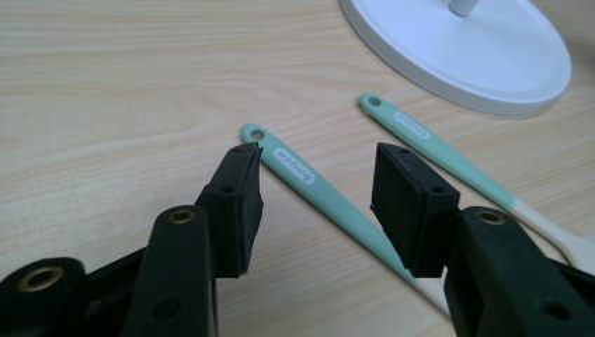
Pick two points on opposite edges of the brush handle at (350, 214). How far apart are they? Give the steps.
True size ≈ 1.2 cm
Opposite edges: (340, 226), (356, 208)
Size in pixels = √((356 − 340)² + (226 − 208)²) = 24 px
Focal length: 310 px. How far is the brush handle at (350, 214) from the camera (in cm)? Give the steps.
Depth = focal length × true size / size in pixels = 310 × 1.2 / 24 = 15.5 cm
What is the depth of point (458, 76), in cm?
21.1
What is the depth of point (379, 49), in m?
0.22
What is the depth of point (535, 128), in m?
0.22
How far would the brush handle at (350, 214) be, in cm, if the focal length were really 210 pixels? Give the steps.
Depth = focal length × true size / size in pixels = 210 × 1.2 / 24 = 10.5 cm
